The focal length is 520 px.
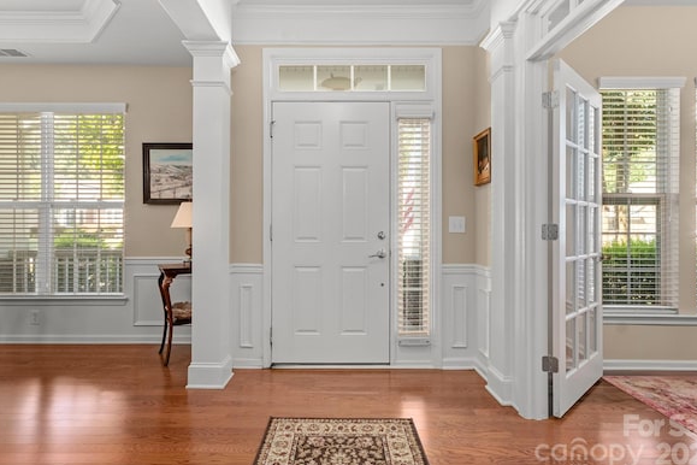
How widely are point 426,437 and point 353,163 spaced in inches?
84.2

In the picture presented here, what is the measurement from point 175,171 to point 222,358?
2040 millimetres

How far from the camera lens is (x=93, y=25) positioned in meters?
4.21

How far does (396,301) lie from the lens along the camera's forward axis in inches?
162

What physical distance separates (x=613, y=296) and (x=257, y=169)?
9.65 ft

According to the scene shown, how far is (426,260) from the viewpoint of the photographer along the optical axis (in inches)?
162

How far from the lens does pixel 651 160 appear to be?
3.95 meters

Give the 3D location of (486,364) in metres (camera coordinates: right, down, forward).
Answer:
(0.99, 0.94, 3.72)

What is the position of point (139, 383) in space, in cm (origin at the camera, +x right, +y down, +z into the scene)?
(-147, 106, 372)

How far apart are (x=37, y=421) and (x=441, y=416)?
2.29 m

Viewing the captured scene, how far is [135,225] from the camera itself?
4.95 meters

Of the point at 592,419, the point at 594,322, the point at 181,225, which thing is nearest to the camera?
the point at 592,419

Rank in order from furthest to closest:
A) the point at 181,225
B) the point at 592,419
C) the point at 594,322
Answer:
the point at 181,225, the point at 594,322, the point at 592,419

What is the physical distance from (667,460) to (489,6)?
3.05 metres

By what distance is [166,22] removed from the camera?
13.1 ft

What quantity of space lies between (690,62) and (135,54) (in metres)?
4.57

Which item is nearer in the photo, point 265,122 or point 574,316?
point 574,316

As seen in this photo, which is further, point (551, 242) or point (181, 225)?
point (181, 225)

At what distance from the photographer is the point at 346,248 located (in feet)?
13.4

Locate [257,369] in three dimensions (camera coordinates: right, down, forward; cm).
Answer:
(-70, 105, 406)

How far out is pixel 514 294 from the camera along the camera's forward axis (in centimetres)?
317

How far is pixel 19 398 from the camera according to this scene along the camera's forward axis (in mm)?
3420

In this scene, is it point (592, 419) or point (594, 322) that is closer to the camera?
point (592, 419)
